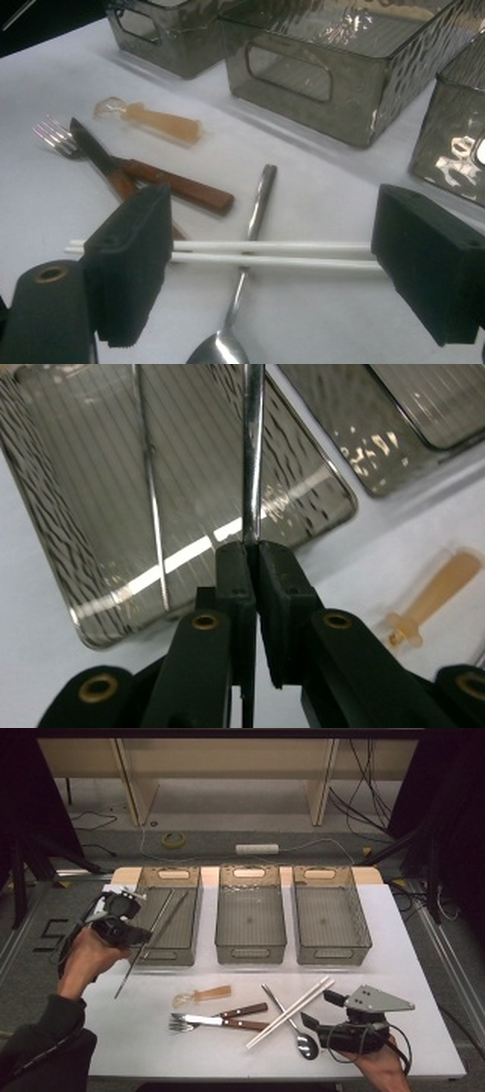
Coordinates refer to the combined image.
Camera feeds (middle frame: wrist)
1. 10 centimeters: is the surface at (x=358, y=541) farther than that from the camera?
yep
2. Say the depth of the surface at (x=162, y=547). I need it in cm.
approximately 24.0 centimeters
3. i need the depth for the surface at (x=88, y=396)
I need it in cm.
approximately 26.8 centimeters
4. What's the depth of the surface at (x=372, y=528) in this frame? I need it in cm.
approximately 25.2 centimeters
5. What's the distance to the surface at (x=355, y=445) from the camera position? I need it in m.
approximately 0.240 meters
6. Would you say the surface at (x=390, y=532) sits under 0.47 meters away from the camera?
yep
